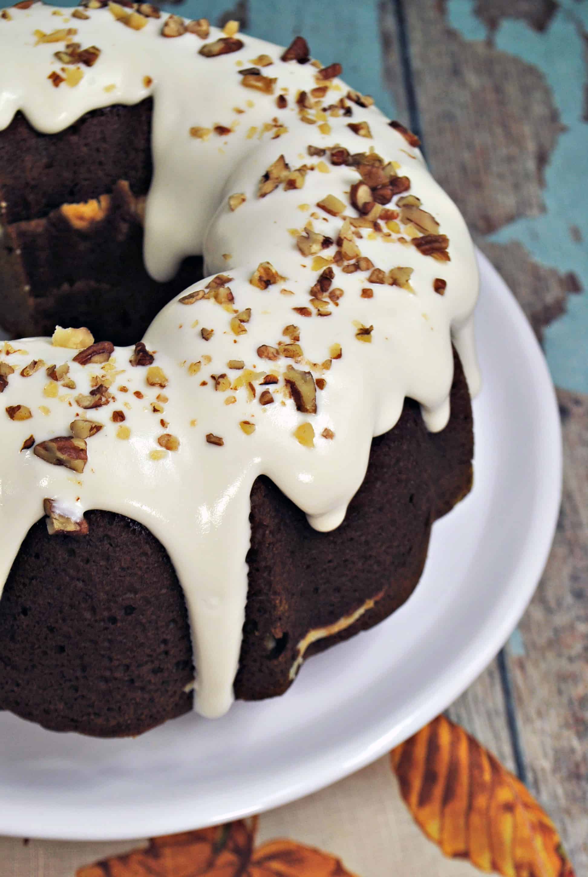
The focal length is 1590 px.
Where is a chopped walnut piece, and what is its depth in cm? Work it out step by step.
Position in the image: (63, 452)
Opposite edges: (34, 446), (87, 457)
Size in pixels = sqrt((87 - 34)^2 + (457 - 446)^2) = 54 px
True size: about 1.5 cm
Distance = focal length * true size / size in pixels = 1590 * 1.5 / 54 = 44.2 cm
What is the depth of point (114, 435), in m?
0.452
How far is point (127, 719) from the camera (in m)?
0.496
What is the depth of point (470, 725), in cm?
56.7
